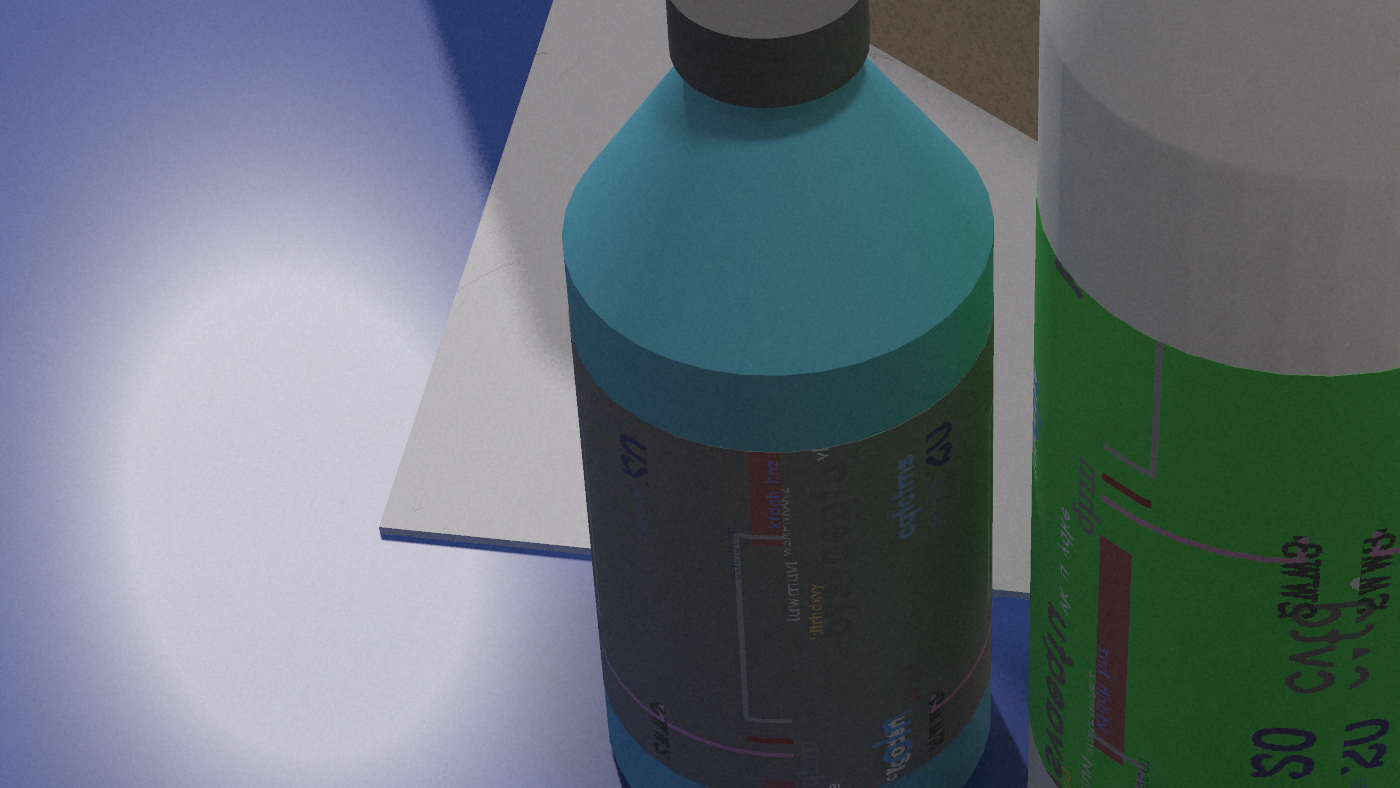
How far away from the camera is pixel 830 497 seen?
2.033 ft

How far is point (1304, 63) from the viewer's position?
0.515 meters

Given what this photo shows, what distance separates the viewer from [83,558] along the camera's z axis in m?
0.740

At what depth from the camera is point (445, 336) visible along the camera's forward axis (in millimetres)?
776

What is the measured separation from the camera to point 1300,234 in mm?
528

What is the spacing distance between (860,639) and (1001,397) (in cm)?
12.4

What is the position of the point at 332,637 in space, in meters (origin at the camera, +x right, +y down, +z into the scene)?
(-0.066, 0.044, 0.723)

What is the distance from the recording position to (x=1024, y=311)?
2.539 ft

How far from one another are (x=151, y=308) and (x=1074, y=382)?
26.9 cm

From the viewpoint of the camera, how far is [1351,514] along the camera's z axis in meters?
0.564

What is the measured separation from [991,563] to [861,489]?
56 mm

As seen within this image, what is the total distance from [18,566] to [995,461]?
0.181 meters

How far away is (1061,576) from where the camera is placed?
0.605 meters

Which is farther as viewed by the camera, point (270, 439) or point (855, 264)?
point (270, 439)

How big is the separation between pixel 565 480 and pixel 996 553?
0.082m

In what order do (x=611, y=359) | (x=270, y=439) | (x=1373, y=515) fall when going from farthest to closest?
1. (x=270, y=439)
2. (x=611, y=359)
3. (x=1373, y=515)

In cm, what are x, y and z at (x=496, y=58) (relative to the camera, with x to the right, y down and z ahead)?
(-4.2, -7.0, 83.9)

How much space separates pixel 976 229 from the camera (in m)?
0.617

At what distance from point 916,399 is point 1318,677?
0.075 metres

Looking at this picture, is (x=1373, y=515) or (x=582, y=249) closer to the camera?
(x=1373, y=515)

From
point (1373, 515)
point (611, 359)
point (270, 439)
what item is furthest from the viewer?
point (270, 439)

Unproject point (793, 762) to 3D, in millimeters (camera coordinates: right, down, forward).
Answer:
(15, 61, 662)
